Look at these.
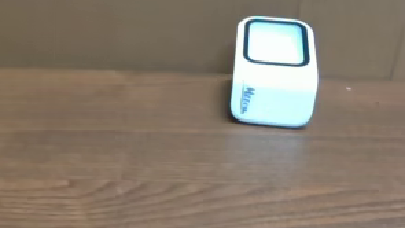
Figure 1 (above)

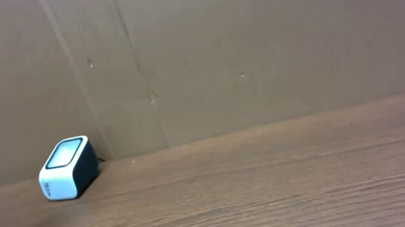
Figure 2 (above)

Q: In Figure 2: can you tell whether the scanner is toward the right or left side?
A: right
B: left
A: B
